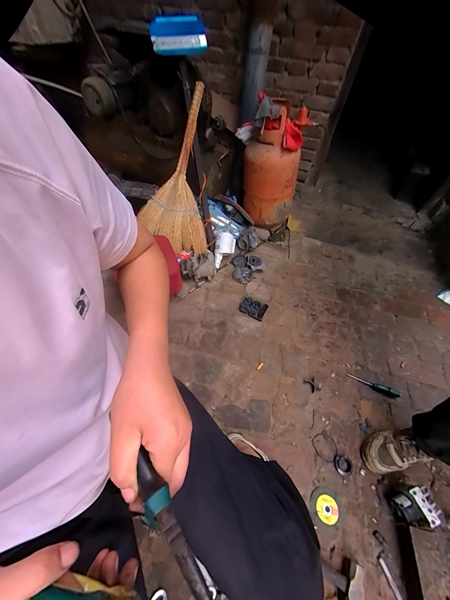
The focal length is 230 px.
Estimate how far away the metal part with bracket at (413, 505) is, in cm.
67.4
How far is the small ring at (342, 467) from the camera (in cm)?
74.8
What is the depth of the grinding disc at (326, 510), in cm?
69.2
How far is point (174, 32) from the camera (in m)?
0.999
